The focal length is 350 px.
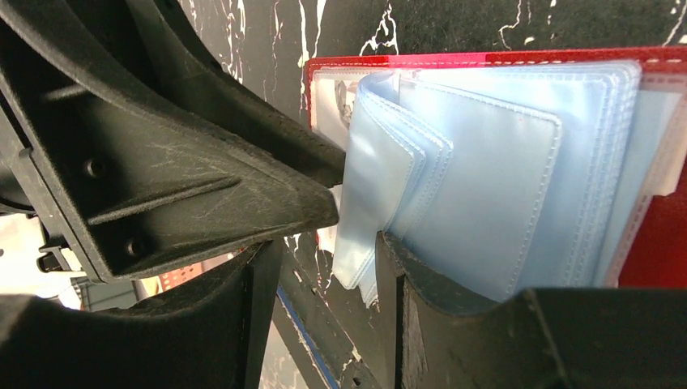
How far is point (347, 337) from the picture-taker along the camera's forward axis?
221 mm

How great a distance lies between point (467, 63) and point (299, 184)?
0.063 meters

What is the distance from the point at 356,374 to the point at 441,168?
16.8cm

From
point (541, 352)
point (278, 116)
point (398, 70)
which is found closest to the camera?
point (541, 352)

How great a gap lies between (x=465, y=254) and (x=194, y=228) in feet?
0.303

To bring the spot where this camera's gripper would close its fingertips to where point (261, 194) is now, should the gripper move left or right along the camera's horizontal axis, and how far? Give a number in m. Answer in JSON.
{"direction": "left", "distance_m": 0.019}

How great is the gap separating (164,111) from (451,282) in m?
0.096

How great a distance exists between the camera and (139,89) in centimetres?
10.5

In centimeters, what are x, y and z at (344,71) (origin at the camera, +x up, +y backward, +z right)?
(5.4, -15.0, 0.0)

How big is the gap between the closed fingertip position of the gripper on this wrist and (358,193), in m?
0.024

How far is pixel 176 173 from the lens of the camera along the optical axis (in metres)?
0.114

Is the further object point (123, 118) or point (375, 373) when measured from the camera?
point (375, 373)

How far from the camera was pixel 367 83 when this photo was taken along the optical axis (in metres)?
0.131

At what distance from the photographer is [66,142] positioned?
0.105 metres

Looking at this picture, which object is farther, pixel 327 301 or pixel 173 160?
pixel 327 301

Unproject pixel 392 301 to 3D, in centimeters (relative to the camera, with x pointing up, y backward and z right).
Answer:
(-2.8, -9.5, 1.3)

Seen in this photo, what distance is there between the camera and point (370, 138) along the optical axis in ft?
0.433

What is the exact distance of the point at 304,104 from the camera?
19.5 centimetres

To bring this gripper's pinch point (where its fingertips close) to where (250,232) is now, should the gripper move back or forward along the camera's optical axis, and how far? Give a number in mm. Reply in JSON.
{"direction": "back", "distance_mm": 27}

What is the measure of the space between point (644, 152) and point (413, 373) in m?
0.065

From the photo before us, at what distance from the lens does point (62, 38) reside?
0.095 m

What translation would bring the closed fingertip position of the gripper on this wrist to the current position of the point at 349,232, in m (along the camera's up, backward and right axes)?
(0.002, -0.009, 0.010)

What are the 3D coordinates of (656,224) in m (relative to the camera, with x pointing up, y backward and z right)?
(-0.006, -0.072, 0.065)

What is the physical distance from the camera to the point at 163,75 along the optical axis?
0.484 ft

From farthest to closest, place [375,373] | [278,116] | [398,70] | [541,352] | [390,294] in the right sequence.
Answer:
[375,373], [278,116], [398,70], [390,294], [541,352]

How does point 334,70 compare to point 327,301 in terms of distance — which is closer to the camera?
point 334,70
